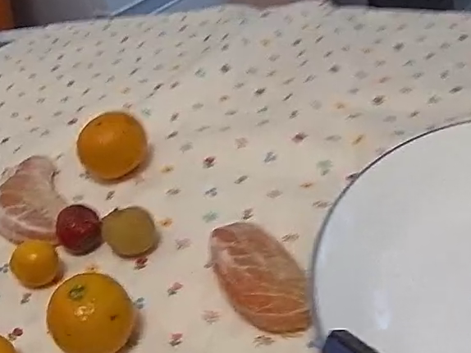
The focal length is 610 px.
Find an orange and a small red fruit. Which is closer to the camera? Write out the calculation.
Orange: pixel (92, 312), depth: about 25.6 cm
Small red fruit: pixel (79, 230), depth: about 32.4 cm
Comparison: 25.6 < 32.4
Answer: orange
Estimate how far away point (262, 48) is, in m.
0.480
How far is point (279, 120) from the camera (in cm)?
37.9
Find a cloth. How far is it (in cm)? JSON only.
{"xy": [261, 107], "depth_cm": 40.6}
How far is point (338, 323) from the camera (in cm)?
21.4
